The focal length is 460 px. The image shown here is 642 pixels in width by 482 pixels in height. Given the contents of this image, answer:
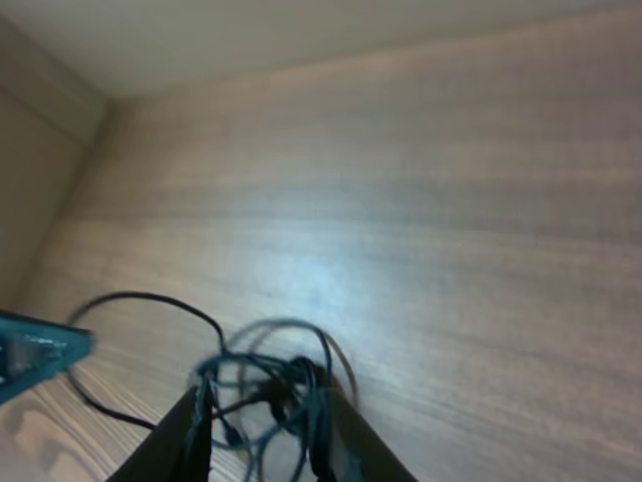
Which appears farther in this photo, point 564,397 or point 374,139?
point 374,139

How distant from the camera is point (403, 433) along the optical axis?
393 millimetres

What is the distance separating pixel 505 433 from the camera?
35.9 centimetres

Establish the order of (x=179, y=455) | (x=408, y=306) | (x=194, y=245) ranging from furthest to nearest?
1. (x=194, y=245)
2. (x=408, y=306)
3. (x=179, y=455)

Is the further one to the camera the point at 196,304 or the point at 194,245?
the point at 194,245

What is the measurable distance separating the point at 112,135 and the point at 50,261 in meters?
0.275

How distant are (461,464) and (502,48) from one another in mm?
398

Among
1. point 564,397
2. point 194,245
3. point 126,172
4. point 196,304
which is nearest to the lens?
point 564,397

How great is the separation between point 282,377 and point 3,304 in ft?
2.166

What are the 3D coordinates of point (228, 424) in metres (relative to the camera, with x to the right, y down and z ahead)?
(-0.098, 0.194, 0.478)

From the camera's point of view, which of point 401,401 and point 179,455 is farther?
point 401,401

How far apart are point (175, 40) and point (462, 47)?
1.395ft

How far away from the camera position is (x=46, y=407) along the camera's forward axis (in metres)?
0.648

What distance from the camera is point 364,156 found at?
20.82 inches

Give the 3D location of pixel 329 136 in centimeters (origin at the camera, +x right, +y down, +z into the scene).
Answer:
(0.9, -12.8, 57.0)

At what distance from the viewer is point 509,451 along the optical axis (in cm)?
35.3

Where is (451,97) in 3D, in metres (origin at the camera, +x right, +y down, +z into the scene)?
(0.135, -0.152, 0.502)

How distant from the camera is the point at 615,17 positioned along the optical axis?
0.447 metres

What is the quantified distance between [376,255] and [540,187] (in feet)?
0.512

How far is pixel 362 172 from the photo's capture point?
523 mm

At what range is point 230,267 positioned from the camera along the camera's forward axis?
0.567 meters

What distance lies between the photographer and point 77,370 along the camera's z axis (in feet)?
2.118

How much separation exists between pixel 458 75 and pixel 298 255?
0.259m
